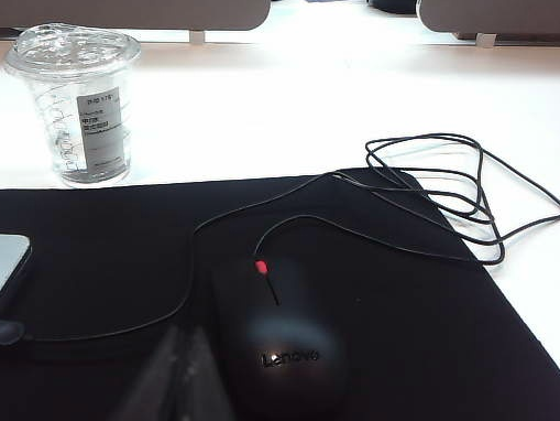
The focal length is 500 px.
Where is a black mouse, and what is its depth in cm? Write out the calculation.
Pixel: (281, 354)
Opposite edges: (218, 342), (339, 334)
Apparent span = sqrt((339 - 218)^2 + (342 - 334)^2) = 121 px
Physical span: about 6.0 cm
Depth = focal length * physical span / apparent span = 500 * 6.0 / 121 = 24.8 cm
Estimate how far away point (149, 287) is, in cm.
30.3
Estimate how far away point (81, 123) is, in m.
0.366
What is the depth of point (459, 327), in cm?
28.1
